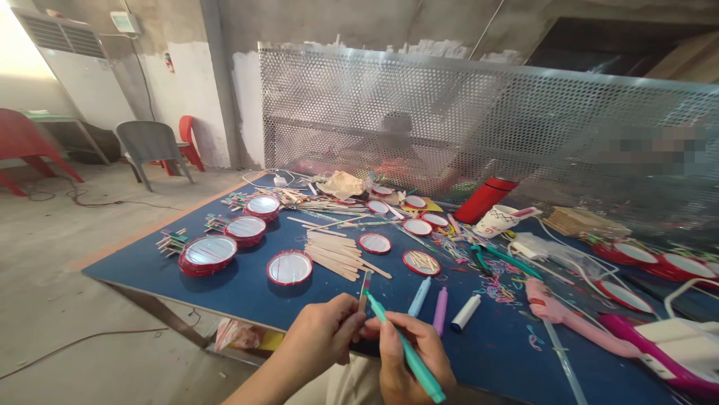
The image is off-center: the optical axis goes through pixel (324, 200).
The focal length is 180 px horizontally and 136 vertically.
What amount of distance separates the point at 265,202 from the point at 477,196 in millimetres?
600

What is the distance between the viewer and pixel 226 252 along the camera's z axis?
285 millimetres

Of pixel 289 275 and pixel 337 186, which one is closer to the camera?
pixel 289 275

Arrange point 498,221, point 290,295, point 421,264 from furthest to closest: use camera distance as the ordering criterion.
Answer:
point 498,221, point 421,264, point 290,295

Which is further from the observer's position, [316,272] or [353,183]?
[353,183]

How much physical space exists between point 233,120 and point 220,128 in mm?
203

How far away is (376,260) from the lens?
35.9 cm

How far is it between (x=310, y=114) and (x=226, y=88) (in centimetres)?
433.9

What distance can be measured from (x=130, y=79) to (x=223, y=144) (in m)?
1.04

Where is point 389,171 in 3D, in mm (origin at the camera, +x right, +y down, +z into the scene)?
(254, -149, 697)

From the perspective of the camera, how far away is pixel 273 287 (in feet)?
0.93

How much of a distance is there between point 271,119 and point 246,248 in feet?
1.81

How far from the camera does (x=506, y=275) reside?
14.81 inches

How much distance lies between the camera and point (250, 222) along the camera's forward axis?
367 mm

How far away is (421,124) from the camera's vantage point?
3.30 m

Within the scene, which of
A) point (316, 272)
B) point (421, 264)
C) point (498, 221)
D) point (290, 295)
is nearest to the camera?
point (290, 295)

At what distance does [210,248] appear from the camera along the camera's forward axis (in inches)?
11.40

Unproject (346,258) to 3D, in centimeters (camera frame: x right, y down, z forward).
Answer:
(4.4, 15.2, 35.2)

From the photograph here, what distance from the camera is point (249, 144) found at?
2352 mm

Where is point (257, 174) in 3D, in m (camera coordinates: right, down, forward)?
(-0.272, -0.139, 0.720)

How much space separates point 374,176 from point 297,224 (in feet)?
1.33

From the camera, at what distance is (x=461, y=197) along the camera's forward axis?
27.78 inches

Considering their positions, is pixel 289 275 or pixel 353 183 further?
pixel 353 183
